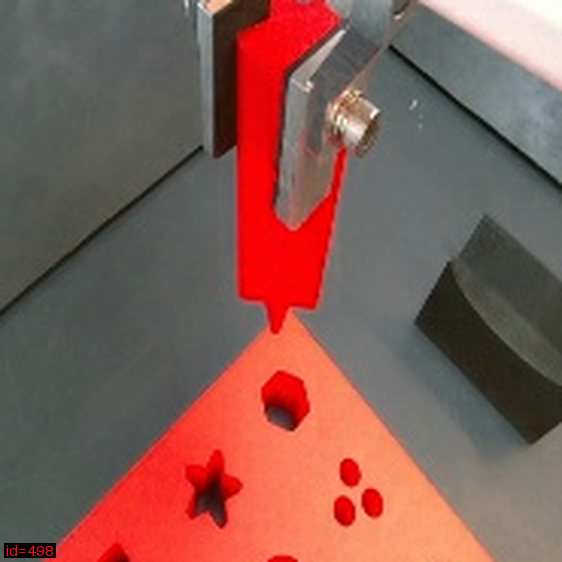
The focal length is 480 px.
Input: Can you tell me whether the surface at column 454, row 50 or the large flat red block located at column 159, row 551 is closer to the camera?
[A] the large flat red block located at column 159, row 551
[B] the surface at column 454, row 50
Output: [A]
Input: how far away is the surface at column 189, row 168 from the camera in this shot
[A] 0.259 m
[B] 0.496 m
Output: [B]
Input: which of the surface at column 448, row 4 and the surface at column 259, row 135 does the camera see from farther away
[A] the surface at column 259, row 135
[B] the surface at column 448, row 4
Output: [A]
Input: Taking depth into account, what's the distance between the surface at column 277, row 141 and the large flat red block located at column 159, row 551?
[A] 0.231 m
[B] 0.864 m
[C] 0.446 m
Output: [A]
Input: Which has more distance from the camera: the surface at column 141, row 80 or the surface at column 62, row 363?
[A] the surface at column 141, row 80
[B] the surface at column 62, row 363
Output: [A]
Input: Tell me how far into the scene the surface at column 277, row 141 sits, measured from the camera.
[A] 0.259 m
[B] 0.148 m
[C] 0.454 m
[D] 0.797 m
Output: [B]
